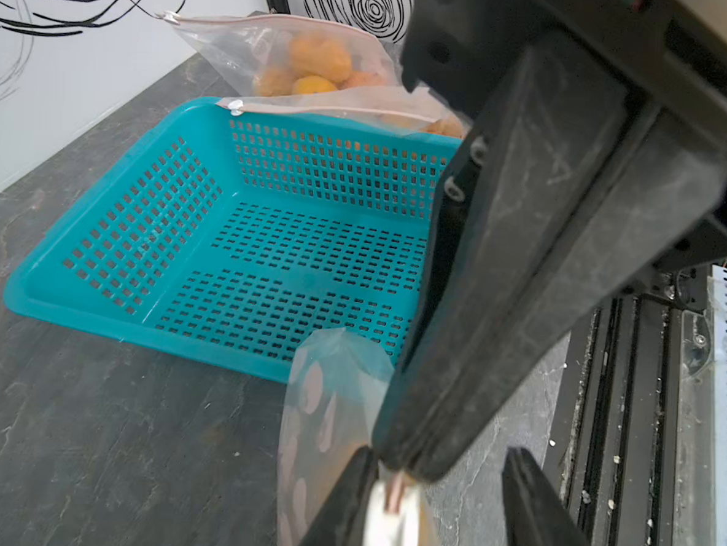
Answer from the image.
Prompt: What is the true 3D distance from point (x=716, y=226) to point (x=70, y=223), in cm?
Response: 45.7 centimeters.

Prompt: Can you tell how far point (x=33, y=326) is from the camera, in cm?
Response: 48.5 centimeters.

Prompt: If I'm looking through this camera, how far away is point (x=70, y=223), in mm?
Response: 403 millimeters.

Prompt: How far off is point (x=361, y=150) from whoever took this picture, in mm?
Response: 443 millimeters.

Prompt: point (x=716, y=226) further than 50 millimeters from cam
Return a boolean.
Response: True

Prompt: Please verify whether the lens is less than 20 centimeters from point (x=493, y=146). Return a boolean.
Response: True

